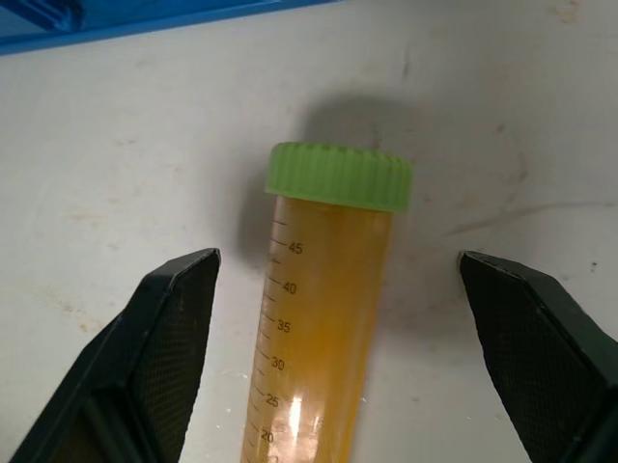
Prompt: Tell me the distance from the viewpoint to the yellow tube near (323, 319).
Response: I'd estimate 3.5 inches.

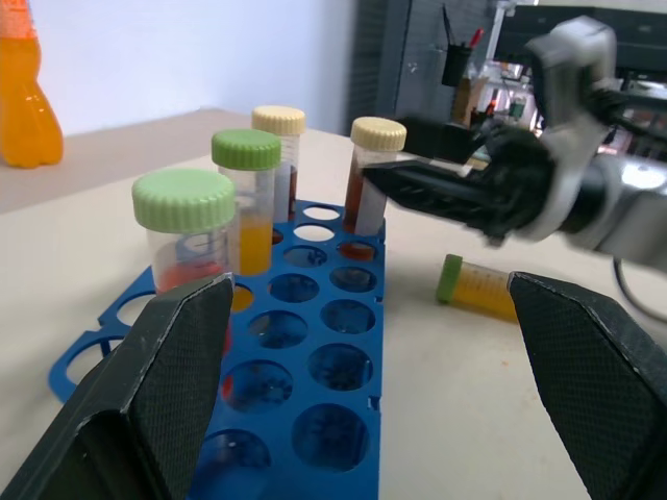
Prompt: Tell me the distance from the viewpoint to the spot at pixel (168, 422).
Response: I'd estimate 2.6 inches.

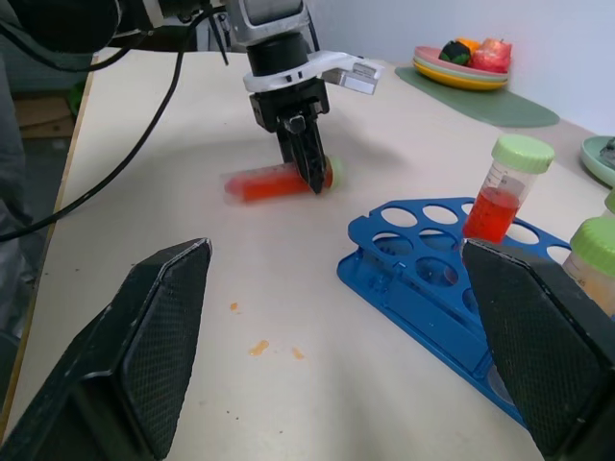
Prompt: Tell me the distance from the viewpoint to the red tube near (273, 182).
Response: I'd estimate 13.4 inches.

